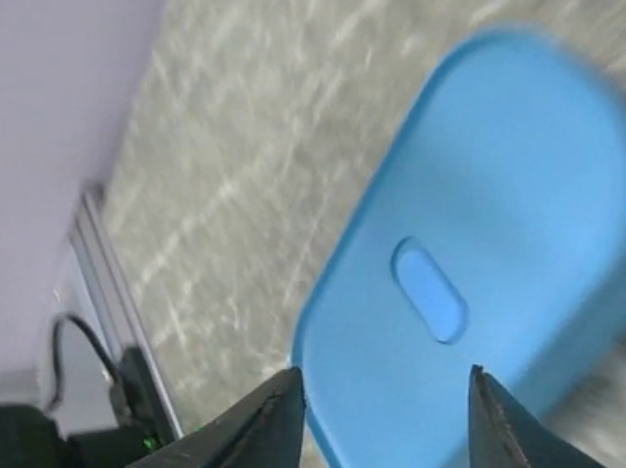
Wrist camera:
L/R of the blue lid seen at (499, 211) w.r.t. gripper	right
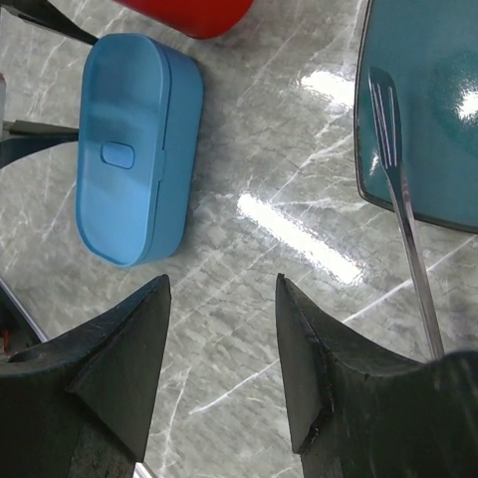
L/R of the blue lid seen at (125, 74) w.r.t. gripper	left
